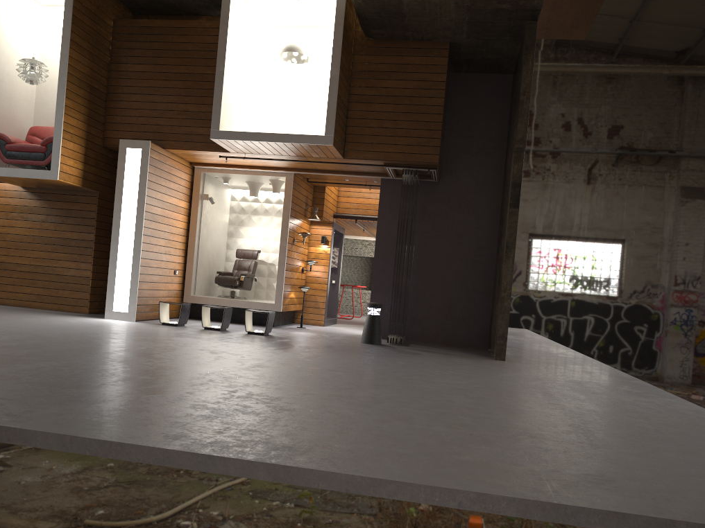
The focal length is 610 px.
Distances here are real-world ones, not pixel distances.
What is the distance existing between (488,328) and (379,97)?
15.0 ft

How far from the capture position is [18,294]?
11.3 m

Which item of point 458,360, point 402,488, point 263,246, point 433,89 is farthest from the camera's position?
point 263,246

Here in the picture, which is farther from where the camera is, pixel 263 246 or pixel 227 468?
pixel 263 246

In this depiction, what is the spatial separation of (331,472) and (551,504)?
104 cm

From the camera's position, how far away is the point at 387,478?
2.93m

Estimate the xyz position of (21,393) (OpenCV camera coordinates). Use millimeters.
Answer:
(-2224, 870, 4092)

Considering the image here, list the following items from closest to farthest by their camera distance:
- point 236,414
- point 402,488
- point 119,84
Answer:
point 402,488 → point 236,414 → point 119,84

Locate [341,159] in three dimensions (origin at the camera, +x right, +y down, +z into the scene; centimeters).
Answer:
(-19, -177, 1057)

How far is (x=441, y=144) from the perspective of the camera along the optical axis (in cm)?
1075

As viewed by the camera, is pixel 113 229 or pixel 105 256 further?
pixel 105 256

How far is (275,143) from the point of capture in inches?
385

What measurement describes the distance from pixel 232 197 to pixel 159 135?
3004 millimetres

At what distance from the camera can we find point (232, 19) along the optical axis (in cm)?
1006

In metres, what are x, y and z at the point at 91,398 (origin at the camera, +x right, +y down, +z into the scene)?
(-1.78, 0.91, 4.13)

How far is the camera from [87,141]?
35.2 ft

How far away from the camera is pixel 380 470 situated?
3041 mm

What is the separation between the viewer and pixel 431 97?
10302mm

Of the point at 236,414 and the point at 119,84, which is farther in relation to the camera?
the point at 119,84

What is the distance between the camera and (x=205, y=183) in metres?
12.4

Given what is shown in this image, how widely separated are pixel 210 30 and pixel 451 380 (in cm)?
776

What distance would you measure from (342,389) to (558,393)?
2.45 metres

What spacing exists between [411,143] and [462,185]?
1709 millimetres
